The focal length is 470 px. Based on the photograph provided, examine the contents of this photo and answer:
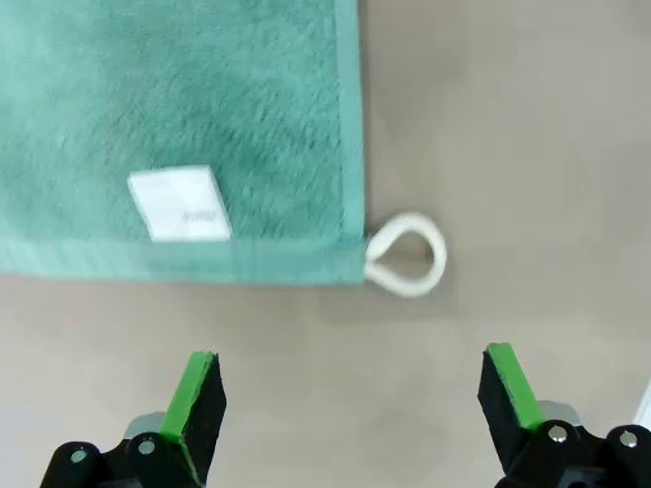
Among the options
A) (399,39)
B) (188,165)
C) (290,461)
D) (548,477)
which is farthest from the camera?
(290,461)

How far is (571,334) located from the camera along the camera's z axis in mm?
182

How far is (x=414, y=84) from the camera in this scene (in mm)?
148

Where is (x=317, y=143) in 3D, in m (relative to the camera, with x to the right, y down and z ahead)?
(-0.003, -0.034, 0.158)

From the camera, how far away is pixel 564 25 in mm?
135

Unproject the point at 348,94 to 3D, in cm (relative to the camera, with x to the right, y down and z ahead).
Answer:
(0.7, -5.0, 15.0)

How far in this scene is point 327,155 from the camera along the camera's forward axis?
159 mm

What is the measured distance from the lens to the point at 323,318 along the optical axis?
18.5 cm

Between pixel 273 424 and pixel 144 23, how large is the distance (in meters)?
0.180

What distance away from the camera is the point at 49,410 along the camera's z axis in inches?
8.83

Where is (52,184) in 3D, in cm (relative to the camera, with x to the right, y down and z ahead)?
(-11.4, -2.4, 17.0)

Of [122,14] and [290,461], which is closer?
[122,14]

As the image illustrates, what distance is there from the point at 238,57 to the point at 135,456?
124 millimetres

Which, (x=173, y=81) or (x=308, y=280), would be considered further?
(x=308, y=280)

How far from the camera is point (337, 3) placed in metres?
0.139

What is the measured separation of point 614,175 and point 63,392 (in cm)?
28.1

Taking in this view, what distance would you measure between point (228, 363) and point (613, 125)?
18.5 centimetres

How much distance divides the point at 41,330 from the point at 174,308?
8.1 centimetres

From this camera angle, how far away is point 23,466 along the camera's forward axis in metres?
0.256

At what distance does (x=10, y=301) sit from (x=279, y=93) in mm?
169

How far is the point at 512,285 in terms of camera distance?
0.573 feet

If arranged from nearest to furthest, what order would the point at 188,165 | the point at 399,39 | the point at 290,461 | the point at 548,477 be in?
1. the point at 548,477
2. the point at 399,39
3. the point at 188,165
4. the point at 290,461

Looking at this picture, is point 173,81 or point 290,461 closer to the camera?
point 173,81
